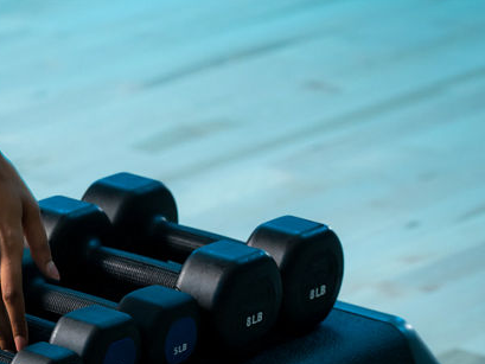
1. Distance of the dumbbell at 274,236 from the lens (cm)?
About 161.1 centimetres.
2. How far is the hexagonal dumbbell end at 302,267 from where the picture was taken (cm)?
Approximately 159.4 centimetres.
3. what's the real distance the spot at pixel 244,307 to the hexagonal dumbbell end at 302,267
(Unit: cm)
approx 6.5 centimetres
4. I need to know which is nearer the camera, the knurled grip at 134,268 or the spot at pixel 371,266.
That would be the knurled grip at 134,268.
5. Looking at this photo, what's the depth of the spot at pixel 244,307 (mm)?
Close to 1554 millimetres.
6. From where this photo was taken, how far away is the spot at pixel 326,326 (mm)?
Looks like 1625 millimetres.
